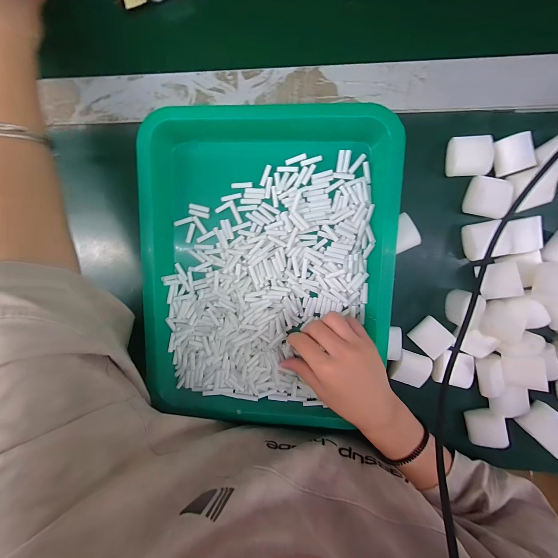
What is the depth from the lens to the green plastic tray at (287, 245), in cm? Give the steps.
Edges: (271, 105), (271, 425)
Real size across the view ≈ 35.3 cm
Size in pixels = 425 - 105 = 320 px
Focal length ≈ 260 px
Depth = focal length · real size / size in pixels = 260 · 35.3 / 320 = 28.7 cm
